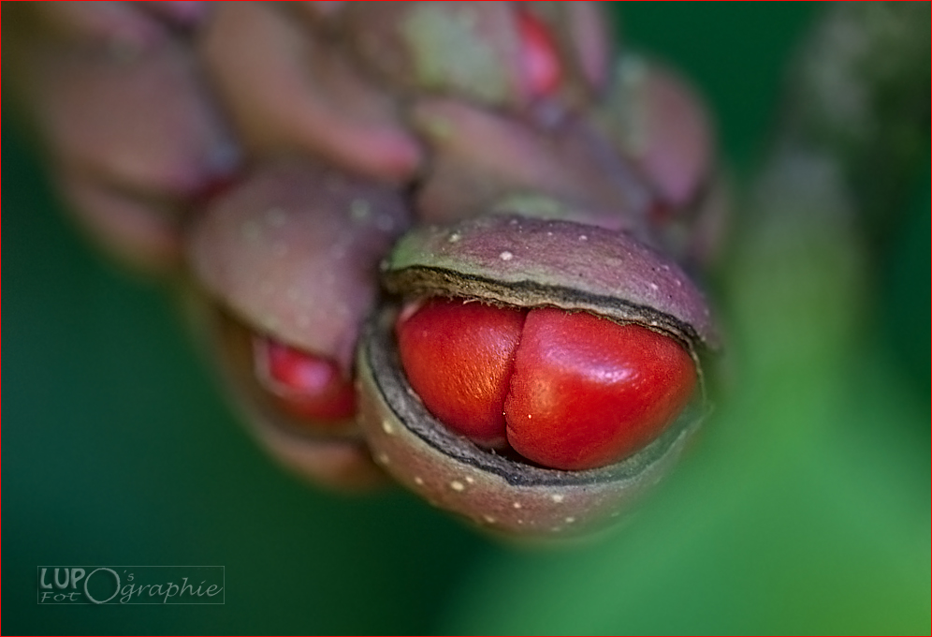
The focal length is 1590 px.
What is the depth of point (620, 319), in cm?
6.3
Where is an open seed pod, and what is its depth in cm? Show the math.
Location: (526, 285)
Edges: (419, 493), (630, 237)
Apparent span = √((630 − 419)² + (493 − 237)²) = 332 px
Physical span ≈ 1.4 cm
Depth = focal length × physical span / apparent span = 1590 × 1.4 / 332 = 6.7 cm
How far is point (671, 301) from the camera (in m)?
0.064
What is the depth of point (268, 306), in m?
0.072
